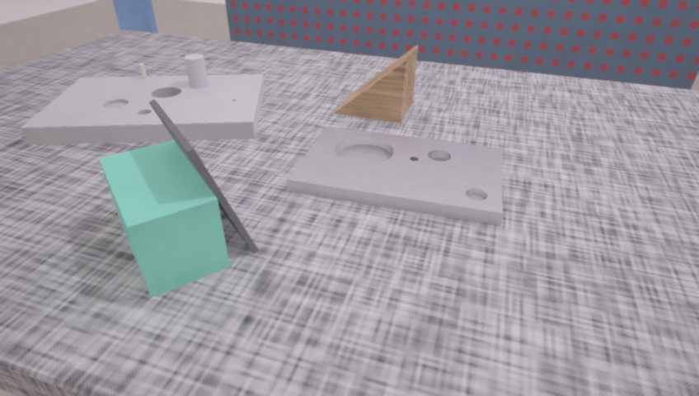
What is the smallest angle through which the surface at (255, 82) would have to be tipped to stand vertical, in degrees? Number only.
89
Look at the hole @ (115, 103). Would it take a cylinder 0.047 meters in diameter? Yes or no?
no
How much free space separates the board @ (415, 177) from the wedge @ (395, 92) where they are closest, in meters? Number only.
0.047
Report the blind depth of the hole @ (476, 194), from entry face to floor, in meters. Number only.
0.004
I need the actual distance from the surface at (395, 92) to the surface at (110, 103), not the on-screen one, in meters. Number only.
0.280
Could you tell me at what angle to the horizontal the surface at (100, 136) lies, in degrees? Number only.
90
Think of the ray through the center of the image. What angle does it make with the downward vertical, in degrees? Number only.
56
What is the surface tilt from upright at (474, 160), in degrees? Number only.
90
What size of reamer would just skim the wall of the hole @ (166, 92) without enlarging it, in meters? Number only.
0.030
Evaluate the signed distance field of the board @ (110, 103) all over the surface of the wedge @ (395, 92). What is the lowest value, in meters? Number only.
0.075
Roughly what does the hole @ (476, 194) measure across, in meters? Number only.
0.016
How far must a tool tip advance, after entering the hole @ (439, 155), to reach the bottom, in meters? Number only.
0.007
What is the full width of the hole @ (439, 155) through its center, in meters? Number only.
0.019
